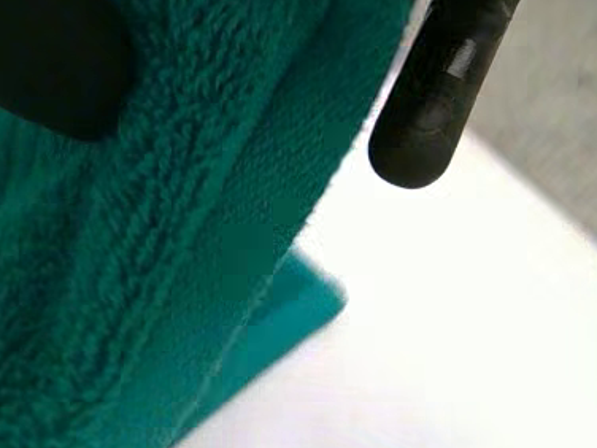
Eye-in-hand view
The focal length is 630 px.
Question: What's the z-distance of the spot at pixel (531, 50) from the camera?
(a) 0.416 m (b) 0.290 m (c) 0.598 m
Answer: (c)

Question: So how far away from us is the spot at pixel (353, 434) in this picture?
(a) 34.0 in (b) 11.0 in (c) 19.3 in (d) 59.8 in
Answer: (b)

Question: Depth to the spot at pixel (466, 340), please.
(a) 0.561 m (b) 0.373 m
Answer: (b)

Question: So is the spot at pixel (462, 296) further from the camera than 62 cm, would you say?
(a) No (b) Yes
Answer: (a)

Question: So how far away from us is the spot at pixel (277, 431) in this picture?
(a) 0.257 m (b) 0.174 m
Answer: (a)

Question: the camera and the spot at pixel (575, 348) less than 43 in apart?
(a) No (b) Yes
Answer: (b)

